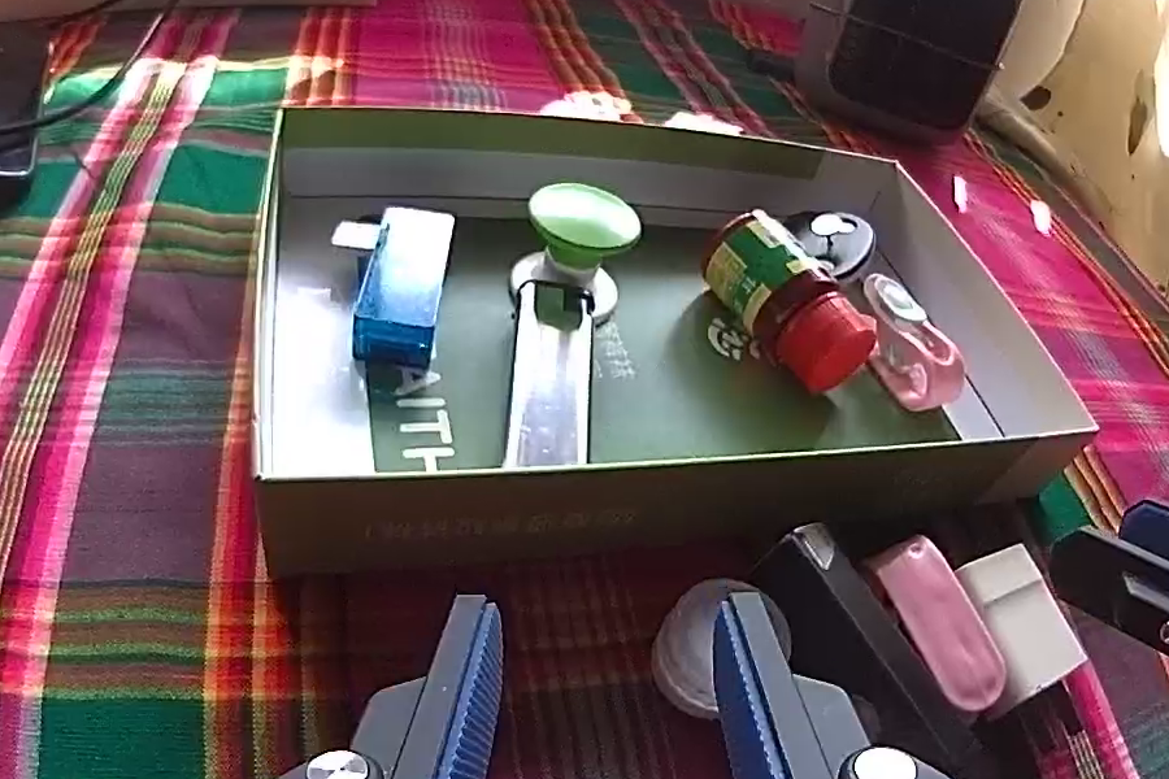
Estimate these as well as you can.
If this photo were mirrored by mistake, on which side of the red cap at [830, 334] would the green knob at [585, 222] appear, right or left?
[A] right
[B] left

[A]

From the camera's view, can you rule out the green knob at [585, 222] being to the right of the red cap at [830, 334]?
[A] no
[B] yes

[B]

